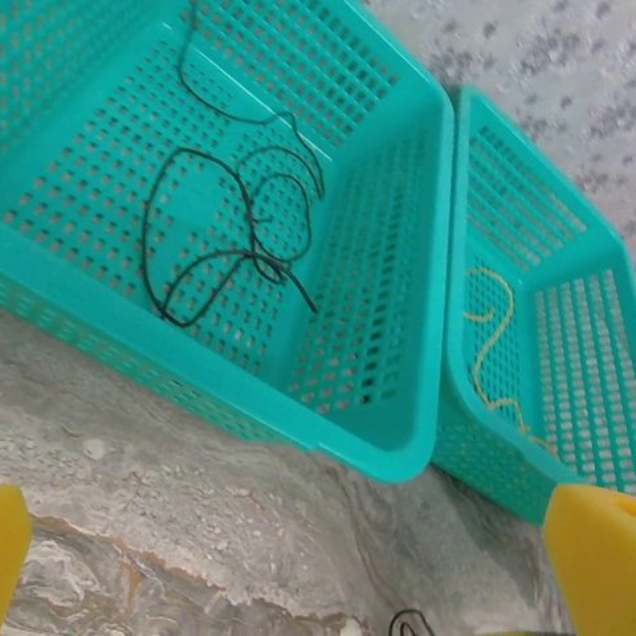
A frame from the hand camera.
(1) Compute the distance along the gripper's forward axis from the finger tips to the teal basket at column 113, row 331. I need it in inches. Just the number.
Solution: 3.2
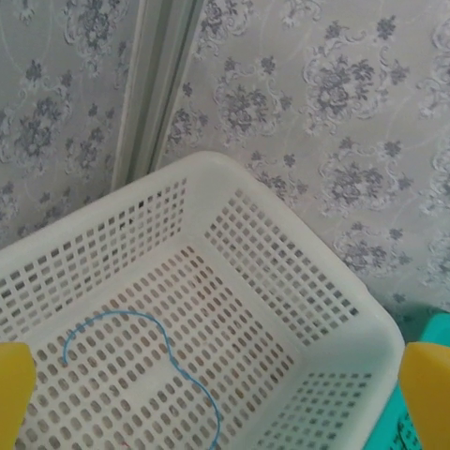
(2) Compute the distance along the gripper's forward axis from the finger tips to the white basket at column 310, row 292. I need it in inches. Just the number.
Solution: 9.0
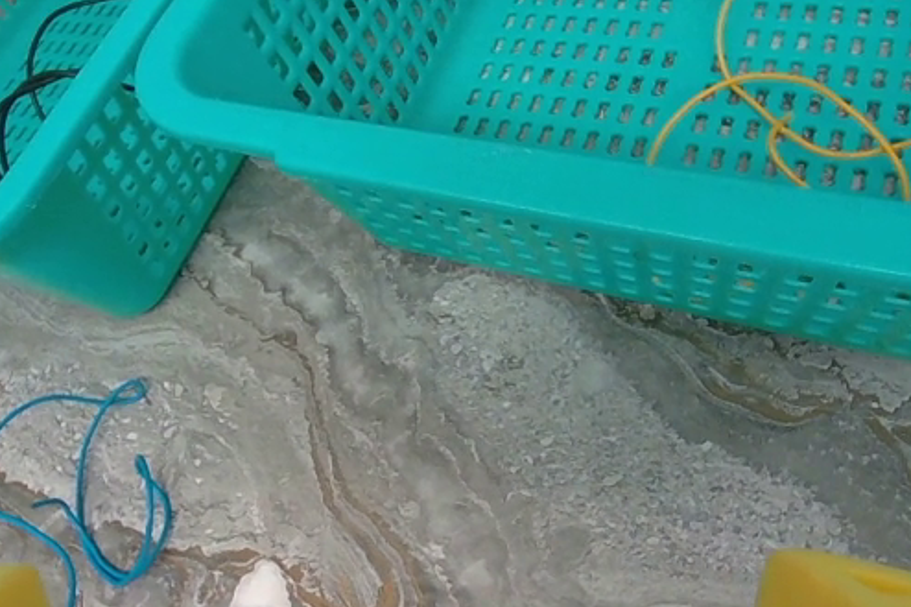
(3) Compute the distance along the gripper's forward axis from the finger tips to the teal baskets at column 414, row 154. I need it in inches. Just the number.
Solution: 3.5
